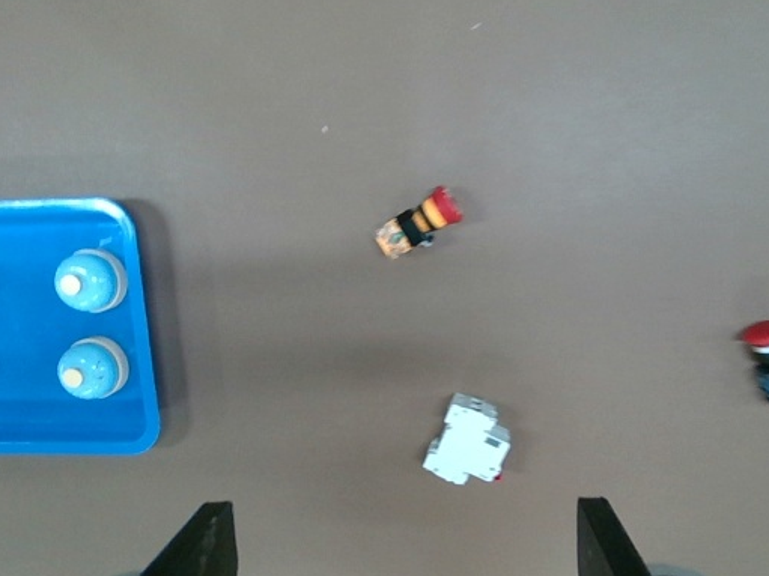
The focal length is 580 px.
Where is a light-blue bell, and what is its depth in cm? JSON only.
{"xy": [91, 277], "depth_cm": 56.2}
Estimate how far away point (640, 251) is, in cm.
54.3
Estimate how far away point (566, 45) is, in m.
0.516
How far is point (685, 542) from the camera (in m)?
0.590
